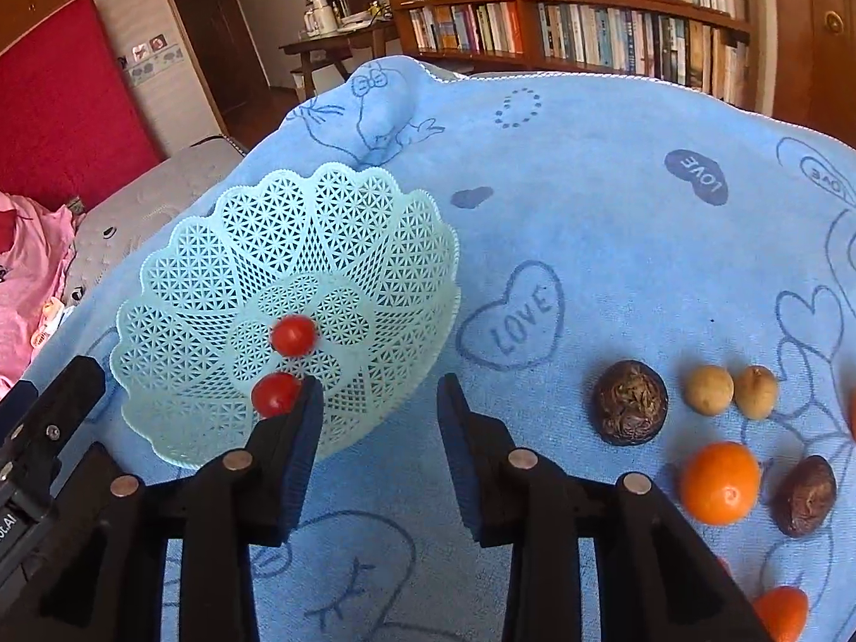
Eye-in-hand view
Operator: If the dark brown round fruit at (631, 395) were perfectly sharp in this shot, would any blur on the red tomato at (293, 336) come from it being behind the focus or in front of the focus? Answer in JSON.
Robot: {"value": "behind the focus"}
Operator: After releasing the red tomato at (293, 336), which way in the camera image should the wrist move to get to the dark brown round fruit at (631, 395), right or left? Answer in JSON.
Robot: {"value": "right"}
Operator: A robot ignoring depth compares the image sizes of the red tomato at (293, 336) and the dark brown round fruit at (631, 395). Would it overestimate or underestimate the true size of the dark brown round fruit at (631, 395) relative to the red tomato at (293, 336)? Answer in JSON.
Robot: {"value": "overestimate"}
